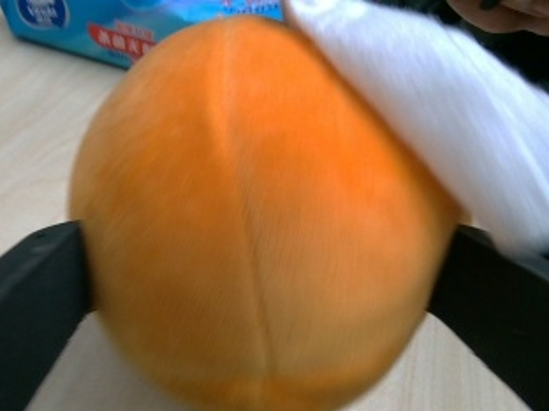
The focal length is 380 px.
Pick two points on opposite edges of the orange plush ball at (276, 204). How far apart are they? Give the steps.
Real size ≈ 7.1 cm
Opposite edges: (120, 347), (375, 114)
Apparent size = √((375 − 120)² + (347 − 114)²) = 345 px
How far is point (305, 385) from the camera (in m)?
0.075
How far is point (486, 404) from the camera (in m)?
0.159
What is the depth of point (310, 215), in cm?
6.6
